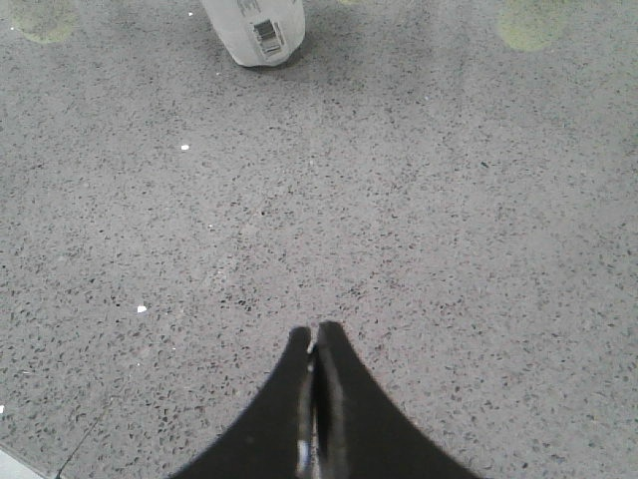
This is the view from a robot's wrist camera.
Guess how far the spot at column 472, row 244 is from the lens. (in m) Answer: I'd say 0.293 m.
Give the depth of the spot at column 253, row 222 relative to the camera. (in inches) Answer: Estimated at 12.3 in.
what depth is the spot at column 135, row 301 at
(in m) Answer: 0.280 m, roughly.
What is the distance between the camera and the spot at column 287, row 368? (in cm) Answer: The camera is 9.0 cm from the spot at column 287, row 368.
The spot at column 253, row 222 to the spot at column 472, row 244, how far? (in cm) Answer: approx 13.5 cm
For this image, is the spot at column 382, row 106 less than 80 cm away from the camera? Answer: yes
